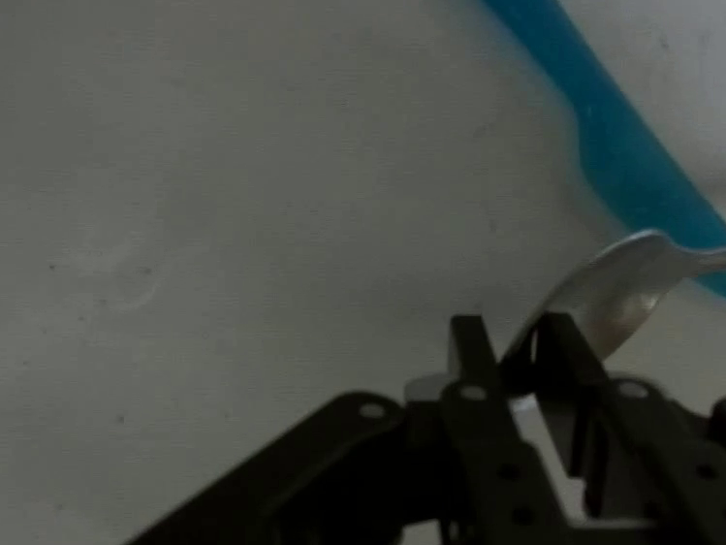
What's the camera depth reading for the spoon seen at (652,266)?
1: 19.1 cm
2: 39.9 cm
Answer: 1
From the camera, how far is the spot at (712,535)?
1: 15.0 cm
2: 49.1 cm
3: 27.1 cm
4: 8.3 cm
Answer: 4
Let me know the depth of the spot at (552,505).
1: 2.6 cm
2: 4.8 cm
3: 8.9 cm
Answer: 3
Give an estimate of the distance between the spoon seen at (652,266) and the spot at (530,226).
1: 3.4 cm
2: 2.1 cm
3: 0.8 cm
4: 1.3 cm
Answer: 1
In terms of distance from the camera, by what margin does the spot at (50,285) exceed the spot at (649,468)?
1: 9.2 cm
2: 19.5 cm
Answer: 1
